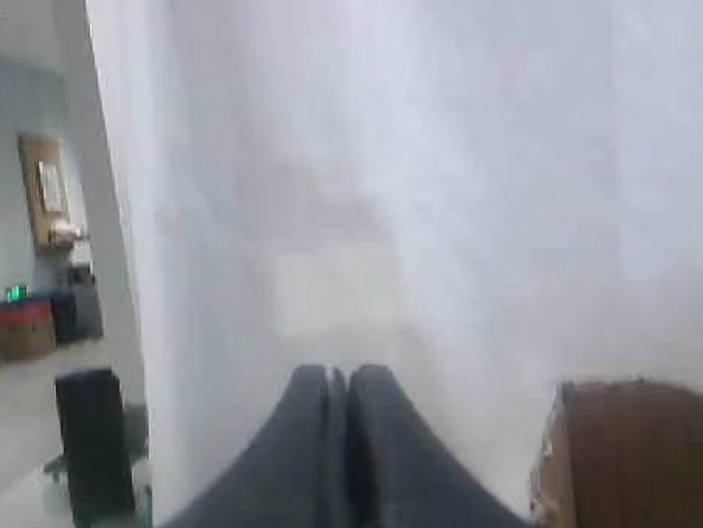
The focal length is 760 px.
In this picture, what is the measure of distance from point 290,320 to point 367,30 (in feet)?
0.820

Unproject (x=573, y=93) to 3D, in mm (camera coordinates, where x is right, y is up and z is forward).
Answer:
(188, 144, 647)

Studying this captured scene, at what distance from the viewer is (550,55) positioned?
0.643 metres

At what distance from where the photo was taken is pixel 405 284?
653mm

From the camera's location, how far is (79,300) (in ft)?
11.675

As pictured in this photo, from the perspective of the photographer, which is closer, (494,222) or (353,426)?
(353,426)

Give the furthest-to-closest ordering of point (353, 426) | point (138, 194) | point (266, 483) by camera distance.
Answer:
point (138, 194) > point (353, 426) > point (266, 483)

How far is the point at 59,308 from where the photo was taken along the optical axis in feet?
11.344

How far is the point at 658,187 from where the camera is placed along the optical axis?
657mm

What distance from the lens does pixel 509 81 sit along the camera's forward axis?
644 mm

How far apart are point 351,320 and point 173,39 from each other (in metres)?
0.271

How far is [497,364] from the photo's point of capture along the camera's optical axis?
66.6 cm

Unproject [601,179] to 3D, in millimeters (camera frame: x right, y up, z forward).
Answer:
(214, 73, 656)

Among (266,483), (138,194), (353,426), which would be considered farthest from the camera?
(138,194)

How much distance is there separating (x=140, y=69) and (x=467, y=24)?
27.0 cm

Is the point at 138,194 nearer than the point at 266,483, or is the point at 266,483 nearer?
the point at 266,483

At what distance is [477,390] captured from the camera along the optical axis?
66.8 cm

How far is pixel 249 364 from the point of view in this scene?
25.38 inches

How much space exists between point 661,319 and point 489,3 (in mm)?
308

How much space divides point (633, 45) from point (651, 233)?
0.160 metres

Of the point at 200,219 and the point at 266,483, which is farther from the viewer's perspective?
the point at 200,219

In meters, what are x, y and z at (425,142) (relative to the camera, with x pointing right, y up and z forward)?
(0.063, 0.103, 0.644)

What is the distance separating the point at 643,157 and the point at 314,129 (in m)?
0.282
